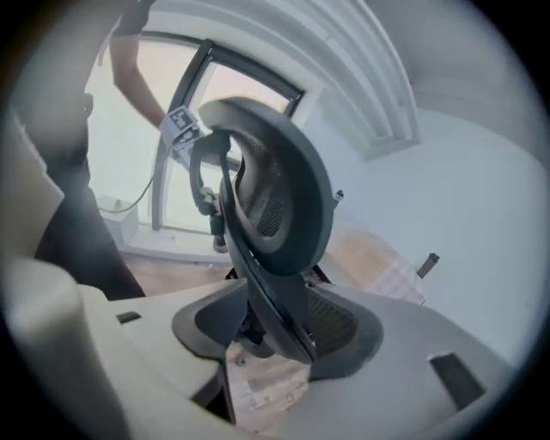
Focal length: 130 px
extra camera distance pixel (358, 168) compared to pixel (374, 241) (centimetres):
40
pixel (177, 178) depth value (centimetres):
101
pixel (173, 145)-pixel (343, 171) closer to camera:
pixel (173, 145)
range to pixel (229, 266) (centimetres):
129
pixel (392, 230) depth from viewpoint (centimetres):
106
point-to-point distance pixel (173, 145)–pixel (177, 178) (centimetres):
100
